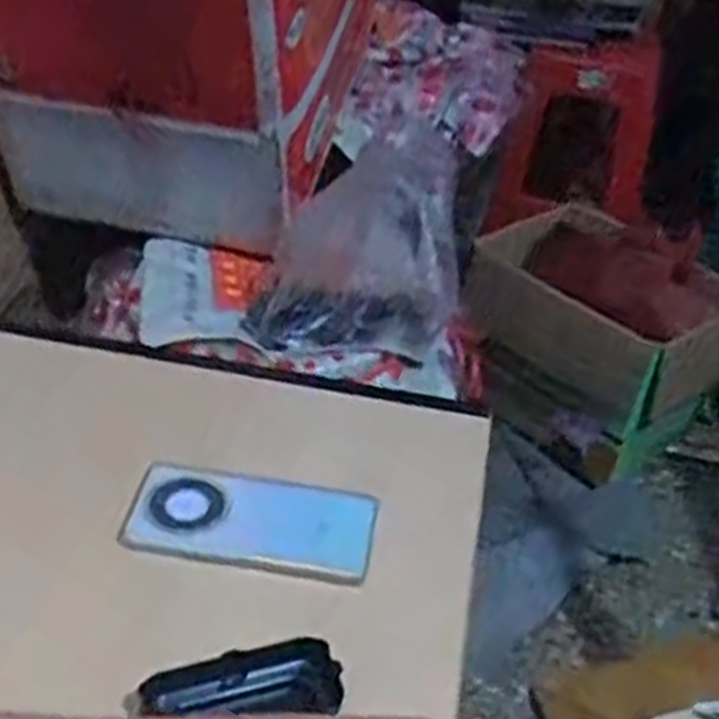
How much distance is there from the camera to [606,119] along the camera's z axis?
5.730 feet

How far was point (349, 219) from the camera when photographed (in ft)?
3.81

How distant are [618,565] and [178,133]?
0.99 m

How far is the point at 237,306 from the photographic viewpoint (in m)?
1.19

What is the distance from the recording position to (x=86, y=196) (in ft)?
4.12

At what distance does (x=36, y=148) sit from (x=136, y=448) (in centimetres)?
51.4

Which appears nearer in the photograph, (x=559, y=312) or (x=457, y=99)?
(x=457, y=99)

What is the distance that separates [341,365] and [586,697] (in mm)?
454

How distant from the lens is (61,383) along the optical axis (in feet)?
2.88

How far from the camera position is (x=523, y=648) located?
1.47 meters

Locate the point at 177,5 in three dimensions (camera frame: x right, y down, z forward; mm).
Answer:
(-184, -355, 1004)

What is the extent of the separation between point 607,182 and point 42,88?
1212 mm

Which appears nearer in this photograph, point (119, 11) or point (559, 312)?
point (119, 11)

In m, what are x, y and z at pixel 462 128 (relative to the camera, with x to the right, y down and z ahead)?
(0.161, -0.360, 1.566)

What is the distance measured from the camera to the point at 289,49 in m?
1.08

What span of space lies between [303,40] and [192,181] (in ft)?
0.75

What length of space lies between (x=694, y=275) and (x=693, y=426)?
0.928ft

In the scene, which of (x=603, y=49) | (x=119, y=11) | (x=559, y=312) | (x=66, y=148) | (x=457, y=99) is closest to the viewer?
(x=119, y=11)

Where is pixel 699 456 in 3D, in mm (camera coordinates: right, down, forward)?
(637, 182, 1879)

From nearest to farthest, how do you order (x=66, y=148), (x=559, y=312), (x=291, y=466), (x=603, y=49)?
(x=291, y=466) → (x=66, y=148) → (x=559, y=312) → (x=603, y=49)

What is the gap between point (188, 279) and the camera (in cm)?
123.0

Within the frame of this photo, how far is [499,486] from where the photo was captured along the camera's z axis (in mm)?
1733

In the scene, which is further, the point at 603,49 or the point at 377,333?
the point at 603,49
